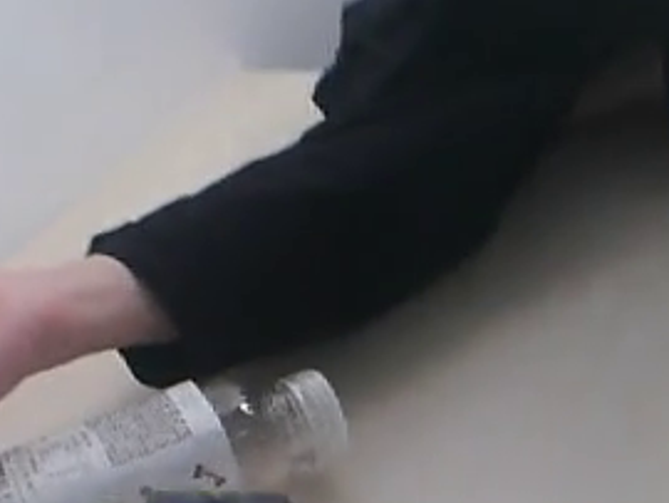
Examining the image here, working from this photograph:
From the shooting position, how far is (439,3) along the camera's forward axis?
0.693 metres

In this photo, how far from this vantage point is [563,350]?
61.7 cm

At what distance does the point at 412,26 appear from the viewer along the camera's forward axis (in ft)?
2.325

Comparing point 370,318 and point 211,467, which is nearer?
point 211,467

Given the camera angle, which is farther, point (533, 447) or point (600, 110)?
point (600, 110)

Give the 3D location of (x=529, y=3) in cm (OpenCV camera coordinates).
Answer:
(10.7, -13.7, 69.3)

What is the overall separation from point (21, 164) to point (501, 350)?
376mm

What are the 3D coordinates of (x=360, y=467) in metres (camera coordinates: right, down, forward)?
(0.012, 0.099, 0.566)

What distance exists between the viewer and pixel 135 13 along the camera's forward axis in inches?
35.93

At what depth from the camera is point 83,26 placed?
2.831ft

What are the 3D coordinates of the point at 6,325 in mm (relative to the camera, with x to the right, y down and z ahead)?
(-140, 32, 509)

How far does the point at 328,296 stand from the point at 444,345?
6.9 cm

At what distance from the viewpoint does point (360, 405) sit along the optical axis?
608 mm

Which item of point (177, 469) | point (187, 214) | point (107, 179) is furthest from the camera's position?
point (107, 179)

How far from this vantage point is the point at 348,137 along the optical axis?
645 mm

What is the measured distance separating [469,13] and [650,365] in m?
0.222

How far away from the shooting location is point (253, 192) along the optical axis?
60.5 cm

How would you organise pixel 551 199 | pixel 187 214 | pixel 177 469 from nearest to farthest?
pixel 177 469, pixel 187 214, pixel 551 199

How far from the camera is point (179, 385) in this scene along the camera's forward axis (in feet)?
1.769

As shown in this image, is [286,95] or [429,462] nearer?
[429,462]

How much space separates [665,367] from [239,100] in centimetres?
49.9

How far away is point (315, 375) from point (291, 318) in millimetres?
65

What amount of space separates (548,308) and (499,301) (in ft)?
0.092
